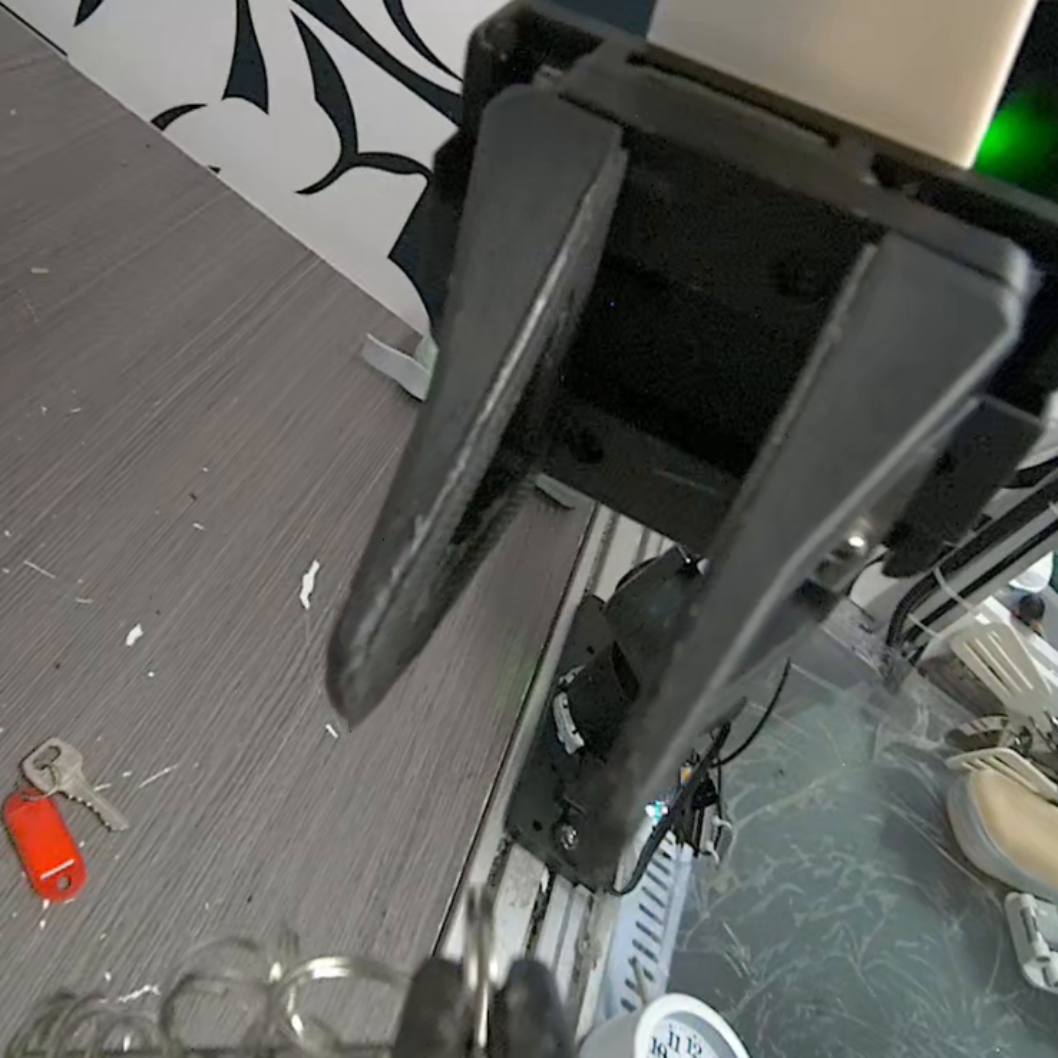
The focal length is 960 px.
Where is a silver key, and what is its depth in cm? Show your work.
Location: (53, 767)
Edge pixels: (35, 748), (118, 831)
Size in pixels = √((118 - 35)² + (831 - 748)²) = 117 px
Actual size ≈ 5.2 cm
Depth = focal length · actual size / size in pixels = 960 · 5.2 / 117 = 42.7 cm
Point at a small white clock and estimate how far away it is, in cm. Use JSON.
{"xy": [664, 1054], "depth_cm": 45.4}
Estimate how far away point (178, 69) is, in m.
0.823
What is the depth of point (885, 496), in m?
0.122
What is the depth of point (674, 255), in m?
0.143
